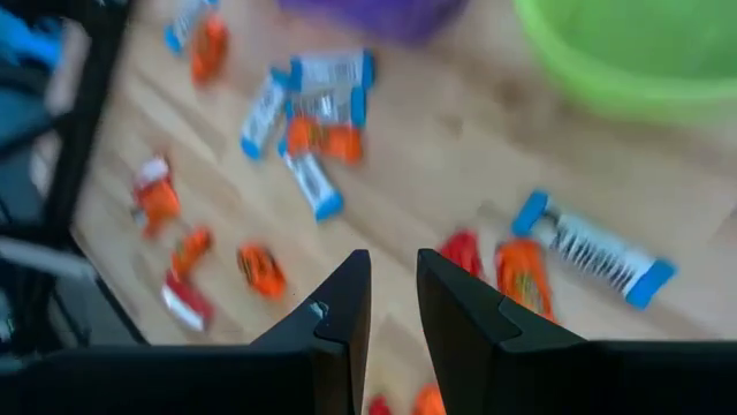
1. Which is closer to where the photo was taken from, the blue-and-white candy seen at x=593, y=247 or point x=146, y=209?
The blue-and-white candy seen at x=593, y=247 is the nearer one.
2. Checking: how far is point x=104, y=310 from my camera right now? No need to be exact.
Roughly 579 mm.
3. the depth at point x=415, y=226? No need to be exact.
The depth is 320 mm.
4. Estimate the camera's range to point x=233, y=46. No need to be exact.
Roughly 433 mm from the viewpoint.
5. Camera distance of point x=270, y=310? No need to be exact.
Looks like 404 mm.
